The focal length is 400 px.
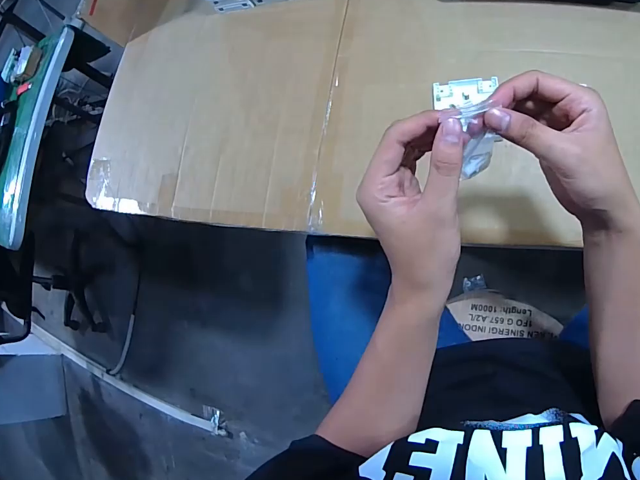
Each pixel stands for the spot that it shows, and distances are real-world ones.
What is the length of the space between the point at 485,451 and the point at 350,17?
0.62 m

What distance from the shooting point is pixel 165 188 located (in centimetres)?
66.5

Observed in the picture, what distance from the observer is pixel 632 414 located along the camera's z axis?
0.915 feet

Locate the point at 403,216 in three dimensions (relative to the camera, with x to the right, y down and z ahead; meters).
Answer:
(0.058, -0.016, 0.274)

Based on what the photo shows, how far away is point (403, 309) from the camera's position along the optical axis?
0.30m

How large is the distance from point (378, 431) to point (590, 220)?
269 millimetres

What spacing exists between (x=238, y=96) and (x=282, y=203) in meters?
0.21

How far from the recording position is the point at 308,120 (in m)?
0.57

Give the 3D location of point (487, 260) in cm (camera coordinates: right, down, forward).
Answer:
(46.3, 6.4, 104.2)

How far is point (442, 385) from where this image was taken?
1.419 feet

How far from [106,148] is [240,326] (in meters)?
0.84

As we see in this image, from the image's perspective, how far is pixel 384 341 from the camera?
324mm

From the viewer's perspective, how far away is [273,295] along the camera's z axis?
53.75 inches

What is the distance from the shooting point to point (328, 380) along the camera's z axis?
575 mm

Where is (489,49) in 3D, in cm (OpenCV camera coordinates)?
(22.4, -26.3, 46.6)

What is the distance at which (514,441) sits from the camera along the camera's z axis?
283 mm
